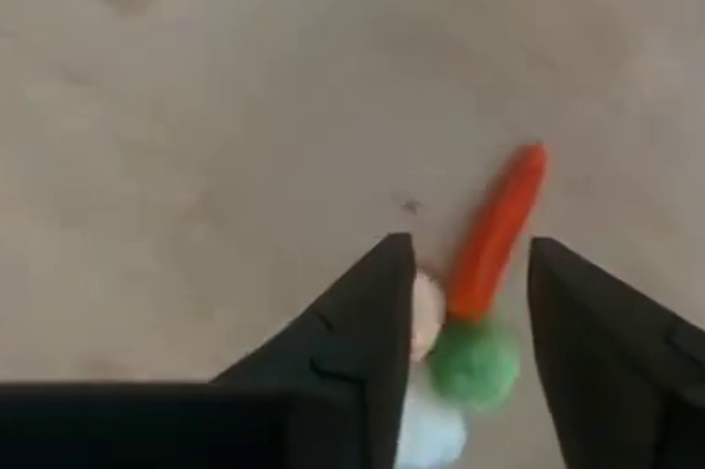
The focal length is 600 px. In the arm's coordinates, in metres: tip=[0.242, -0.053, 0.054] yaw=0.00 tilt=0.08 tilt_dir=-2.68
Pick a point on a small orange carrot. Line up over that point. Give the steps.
Small orange carrot: pixel (497, 227)
Where the gripper would land: (475, 135)
Error right in the picture ≈ 0.007 m
Error up in the picture ≈ -0.026 m
Picture right, in the arm's axes = (cos(yaw), sin(yaw)) = (cos(0.00), sin(0.00)) = (1.000, 0.000)
Picture up, in the arm's axes = (-sin(yaw), cos(yaw)) = (0.000, 1.000)
Move = error right × picture right + error up × picture up = 0.007 × (1.000, 0.000) + (-0.026) × (0.000, 1.000) = (0.007, -0.026) m
New position = tip + move = (0.242, -0.053) + (0.007, -0.026) = (0.249, -0.079) m
Distance to move = √(0.007² + (-0.026)²) = 0.027 m
Lined up before moving (within 0.02 m)? 0.027 ≥ 0.02, so no
